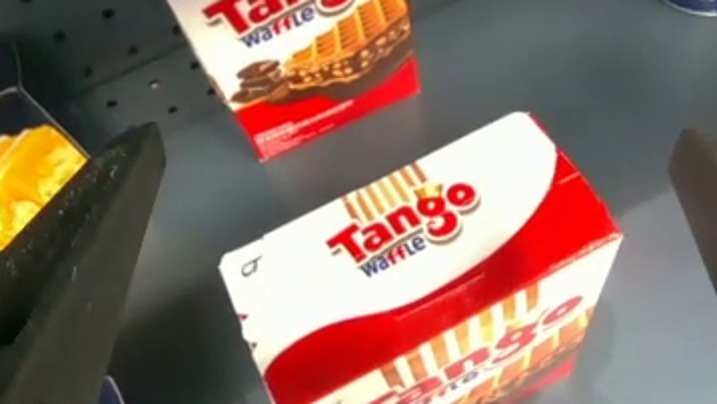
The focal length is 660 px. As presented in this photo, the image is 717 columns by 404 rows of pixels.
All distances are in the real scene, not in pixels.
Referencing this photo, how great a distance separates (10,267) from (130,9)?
26.0cm

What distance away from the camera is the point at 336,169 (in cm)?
35.5

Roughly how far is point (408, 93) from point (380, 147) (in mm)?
37

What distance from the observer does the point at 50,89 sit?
1.030 ft

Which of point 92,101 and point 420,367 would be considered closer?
point 420,367

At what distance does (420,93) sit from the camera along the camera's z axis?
36.9cm

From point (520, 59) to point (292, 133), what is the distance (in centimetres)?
13.5

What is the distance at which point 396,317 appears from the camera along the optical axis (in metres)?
0.164

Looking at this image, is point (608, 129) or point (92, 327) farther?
point (608, 129)

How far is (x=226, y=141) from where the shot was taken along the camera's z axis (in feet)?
1.239

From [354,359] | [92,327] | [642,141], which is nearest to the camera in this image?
[92,327]

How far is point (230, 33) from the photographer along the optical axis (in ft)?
0.928

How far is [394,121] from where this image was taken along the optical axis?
36.2 cm

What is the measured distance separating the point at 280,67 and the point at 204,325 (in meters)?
0.130

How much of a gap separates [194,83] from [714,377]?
29.3 centimetres

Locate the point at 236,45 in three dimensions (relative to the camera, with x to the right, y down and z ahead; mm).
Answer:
(-53, -69, 289)

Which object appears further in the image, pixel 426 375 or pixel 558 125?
pixel 558 125

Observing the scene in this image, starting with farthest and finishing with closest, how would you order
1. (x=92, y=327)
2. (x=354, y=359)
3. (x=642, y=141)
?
1. (x=642, y=141)
2. (x=354, y=359)
3. (x=92, y=327)

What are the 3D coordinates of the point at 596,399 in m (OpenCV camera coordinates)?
(0.101, 0.083, 0.280)

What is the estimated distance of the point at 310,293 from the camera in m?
0.169

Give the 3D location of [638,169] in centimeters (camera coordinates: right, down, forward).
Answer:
(14.0, -1.7, 32.7)

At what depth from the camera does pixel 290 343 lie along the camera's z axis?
0.163m

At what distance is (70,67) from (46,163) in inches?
1.96
